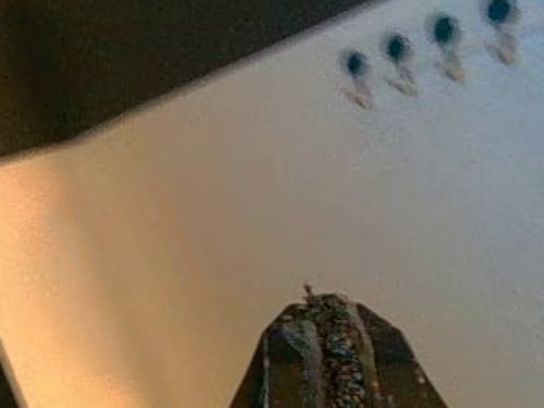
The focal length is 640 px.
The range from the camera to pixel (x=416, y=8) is 44.6 cm.
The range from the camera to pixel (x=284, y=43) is 54.6 cm.
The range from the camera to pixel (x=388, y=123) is 48.3 cm.
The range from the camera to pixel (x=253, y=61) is 57.8 cm.
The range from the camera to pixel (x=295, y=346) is 8.8 cm.
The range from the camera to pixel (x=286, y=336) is 8.9 cm.
